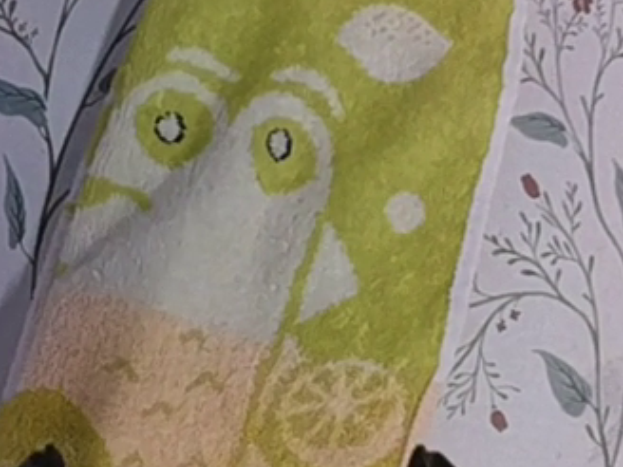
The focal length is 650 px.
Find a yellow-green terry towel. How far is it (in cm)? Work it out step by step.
Position in the image: (236, 331)
Edges: (70, 219), (451, 300)
Span in the image = sqrt((451 - 70)^2 + (300 - 219)^2) = 390 px
Real span: about 11.6 cm
Depth = focal length * real span / span in the image = 650 * 11.6 / 390 = 19.3 cm
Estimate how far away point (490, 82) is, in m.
0.209
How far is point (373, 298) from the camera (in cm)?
18.6
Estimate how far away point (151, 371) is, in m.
0.170
